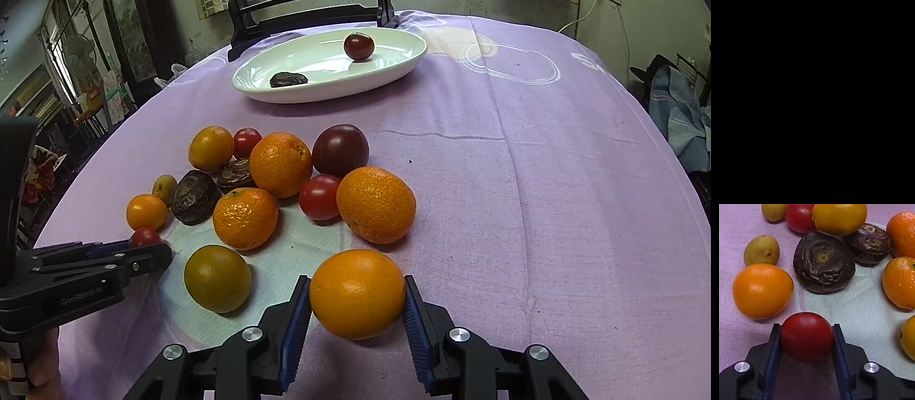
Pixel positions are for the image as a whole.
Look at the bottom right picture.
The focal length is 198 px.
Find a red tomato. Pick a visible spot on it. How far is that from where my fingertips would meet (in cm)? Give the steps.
Where the fingertips would meet: pixel (805, 333), depth ≈ 13.1 cm
Red tomato: pixel (806, 337), depth ≈ 10.2 cm
Ahead = object depth - fingertip depth = 10.2 - 13.1 = -2.9 cm
Right of the fingertips ≈ 0.1 cm
Down from the fingertips ≈ -0.5 cm
Straight-line distance = sqrt(ahead^2 + right^2 + down^2) = sqrt((-2.9)^2 + 0.1^2 + (-0.5)^2) = 2.9 cm
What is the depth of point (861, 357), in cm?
9.0
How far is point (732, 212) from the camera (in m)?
0.17
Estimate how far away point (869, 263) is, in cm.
15.6
